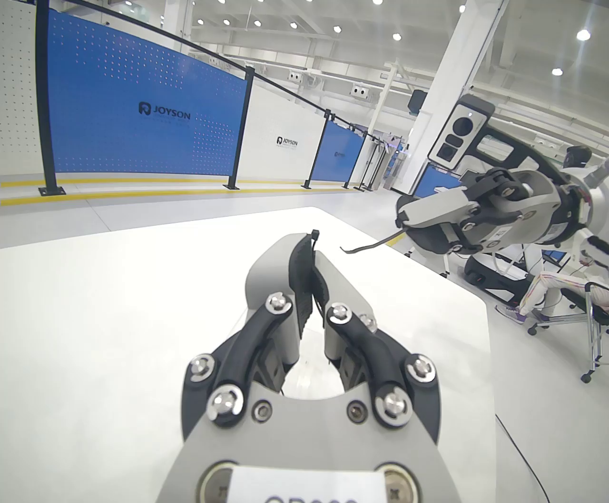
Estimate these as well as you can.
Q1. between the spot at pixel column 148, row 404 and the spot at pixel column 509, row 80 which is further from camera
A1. the spot at pixel column 509, row 80

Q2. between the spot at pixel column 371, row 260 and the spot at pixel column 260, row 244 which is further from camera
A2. the spot at pixel column 371, row 260

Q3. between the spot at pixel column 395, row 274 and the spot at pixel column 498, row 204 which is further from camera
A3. the spot at pixel column 395, row 274

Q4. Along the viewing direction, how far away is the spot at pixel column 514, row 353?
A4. roughly 58.9 inches

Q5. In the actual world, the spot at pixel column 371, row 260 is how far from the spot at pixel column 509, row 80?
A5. roughly 207.8 inches

